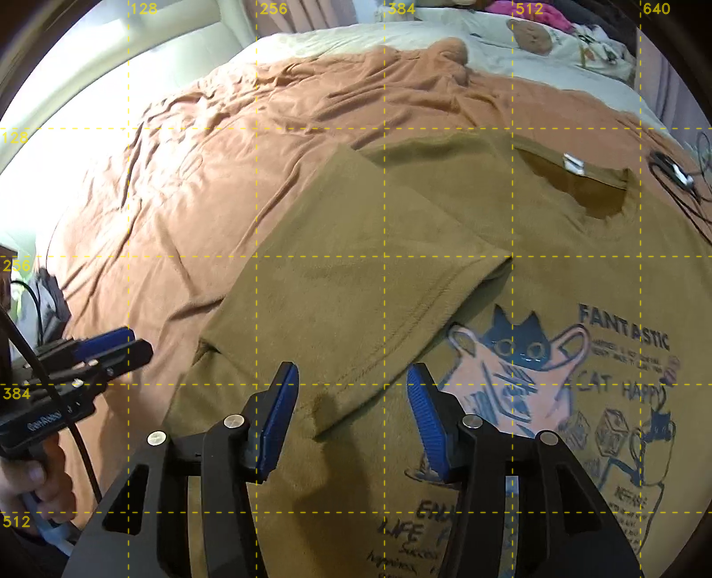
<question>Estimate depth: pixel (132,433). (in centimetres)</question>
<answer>18.2 cm</answer>
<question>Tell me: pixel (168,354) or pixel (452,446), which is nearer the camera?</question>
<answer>pixel (452,446)</answer>
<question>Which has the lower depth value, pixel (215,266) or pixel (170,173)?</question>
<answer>pixel (215,266)</answer>
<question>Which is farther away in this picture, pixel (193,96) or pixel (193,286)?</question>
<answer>pixel (193,96)</answer>
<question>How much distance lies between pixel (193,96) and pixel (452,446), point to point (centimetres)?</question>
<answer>87.9 cm</answer>
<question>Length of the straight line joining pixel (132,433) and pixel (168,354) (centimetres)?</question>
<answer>9.2 cm</answer>
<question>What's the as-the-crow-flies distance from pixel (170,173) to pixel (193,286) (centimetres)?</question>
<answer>29.3 cm</answer>
